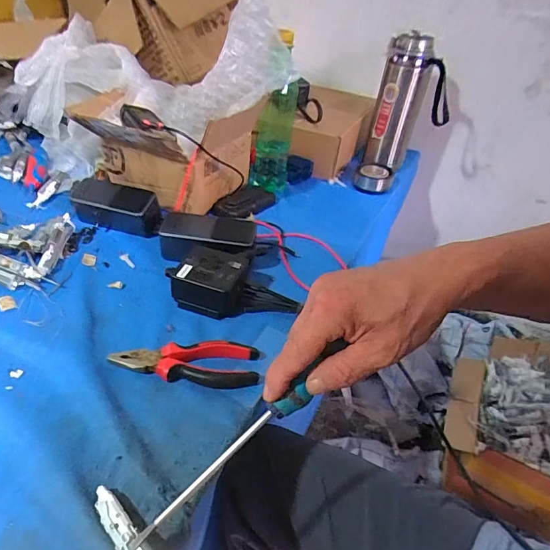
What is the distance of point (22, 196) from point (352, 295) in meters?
0.638

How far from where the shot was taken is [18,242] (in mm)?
541

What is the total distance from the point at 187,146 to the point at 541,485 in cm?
86.9

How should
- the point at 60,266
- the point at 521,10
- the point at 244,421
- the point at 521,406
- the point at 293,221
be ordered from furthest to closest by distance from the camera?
the point at 521,406 → the point at 521,10 → the point at 293,221 → the point at 60,266 → the point at 244,421

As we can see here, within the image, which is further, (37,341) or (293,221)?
(293,221)

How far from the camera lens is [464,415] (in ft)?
3.055

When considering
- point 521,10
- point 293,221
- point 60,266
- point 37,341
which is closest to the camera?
point 37,341

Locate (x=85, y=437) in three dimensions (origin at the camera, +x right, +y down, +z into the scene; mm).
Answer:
(-175, 150, 359)

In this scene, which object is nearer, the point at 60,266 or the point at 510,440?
the point at 60,266

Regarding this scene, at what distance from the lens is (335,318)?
274mm

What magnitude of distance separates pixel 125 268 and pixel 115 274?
0.018m

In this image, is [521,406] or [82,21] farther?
[521,406]

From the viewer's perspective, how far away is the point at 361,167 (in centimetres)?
80.0

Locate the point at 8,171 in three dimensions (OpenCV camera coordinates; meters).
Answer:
(-0.480, -0.186, 0.736)

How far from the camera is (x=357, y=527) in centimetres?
43.5

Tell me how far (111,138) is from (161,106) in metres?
0.154

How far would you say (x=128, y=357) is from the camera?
431 mm

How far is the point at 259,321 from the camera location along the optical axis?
0.511m

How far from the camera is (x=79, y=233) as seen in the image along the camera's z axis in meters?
0.625

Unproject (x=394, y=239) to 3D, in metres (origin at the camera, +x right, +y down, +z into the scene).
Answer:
(0.278, -0.078, 1.042)

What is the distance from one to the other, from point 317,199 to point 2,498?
0.636m

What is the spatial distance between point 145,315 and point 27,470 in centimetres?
21.8

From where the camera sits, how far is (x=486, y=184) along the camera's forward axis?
0.956 m
